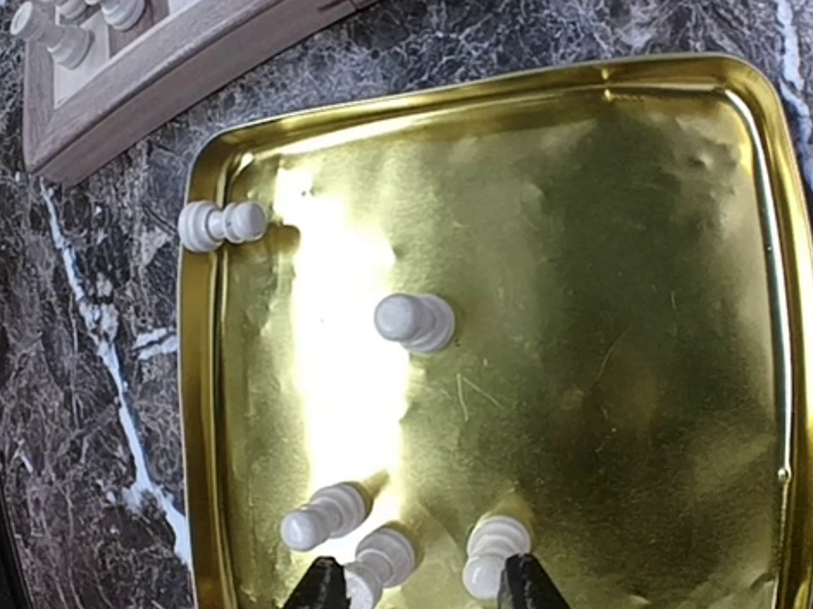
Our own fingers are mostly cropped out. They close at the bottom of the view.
left or right from the fingertips to the tray at pixel (x=800, y=386): right
camera range to the tray at pixel (x=800, y=386): 12.5 centimeters
